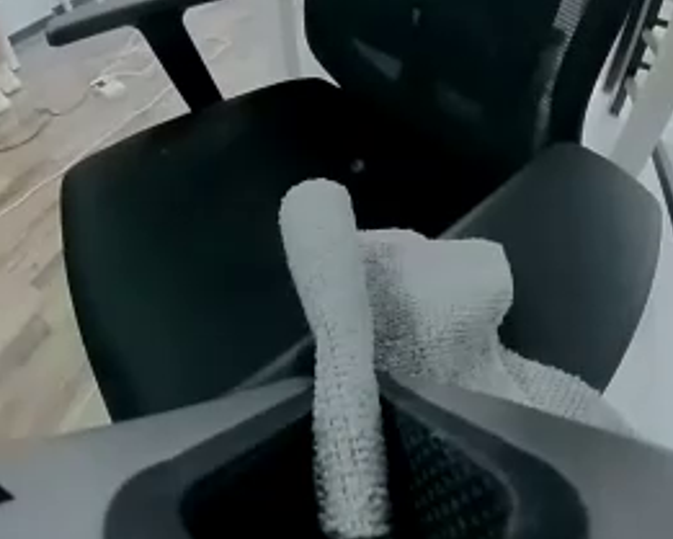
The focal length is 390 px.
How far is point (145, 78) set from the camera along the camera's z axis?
5.084ft

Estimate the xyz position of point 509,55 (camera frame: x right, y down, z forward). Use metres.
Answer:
(0.166, -0.200, 0.312)

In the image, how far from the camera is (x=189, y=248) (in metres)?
0.40

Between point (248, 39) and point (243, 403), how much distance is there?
2072mm

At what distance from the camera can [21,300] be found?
0.89m

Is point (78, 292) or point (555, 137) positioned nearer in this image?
point (555, 137)

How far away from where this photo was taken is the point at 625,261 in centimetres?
14.5

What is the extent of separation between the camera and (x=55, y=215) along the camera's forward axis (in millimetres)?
1065

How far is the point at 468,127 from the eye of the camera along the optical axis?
1.320 ft

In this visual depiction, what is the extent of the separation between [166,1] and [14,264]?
0.95 metres

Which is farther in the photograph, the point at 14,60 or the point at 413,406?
the point at 14,60

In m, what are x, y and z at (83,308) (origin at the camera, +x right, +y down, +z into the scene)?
(-0.261, 0.048, 0.376)

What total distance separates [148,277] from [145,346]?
0.07m

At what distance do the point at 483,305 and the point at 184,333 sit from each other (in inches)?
11.57

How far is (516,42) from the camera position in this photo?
0.30 m

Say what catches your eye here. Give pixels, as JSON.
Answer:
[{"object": "pale grey cloth", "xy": [367, 310]}]

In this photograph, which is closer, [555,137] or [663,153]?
[555,137]

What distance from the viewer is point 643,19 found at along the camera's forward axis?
84.4 centimetres
